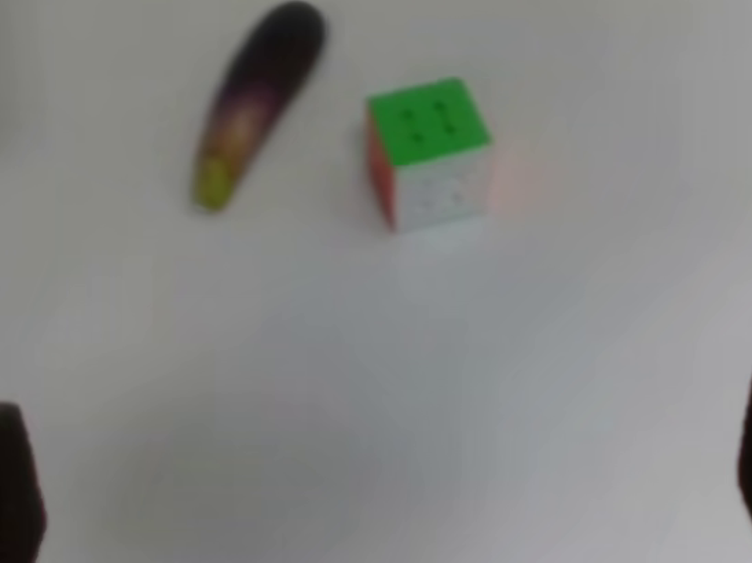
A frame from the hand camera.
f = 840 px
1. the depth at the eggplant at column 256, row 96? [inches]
18.4 inches.
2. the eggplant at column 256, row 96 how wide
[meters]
0.036 meters.
